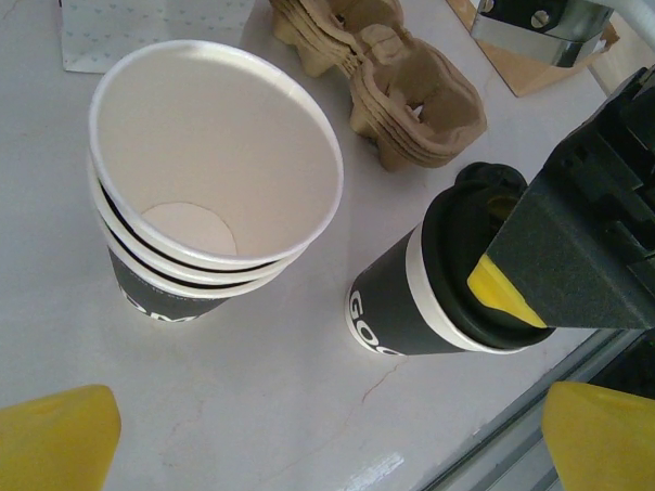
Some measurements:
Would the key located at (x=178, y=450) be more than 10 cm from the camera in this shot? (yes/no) I don't see a key.
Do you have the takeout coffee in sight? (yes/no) yes
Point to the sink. I'd need a view that shows the sink, and this one doesn't.
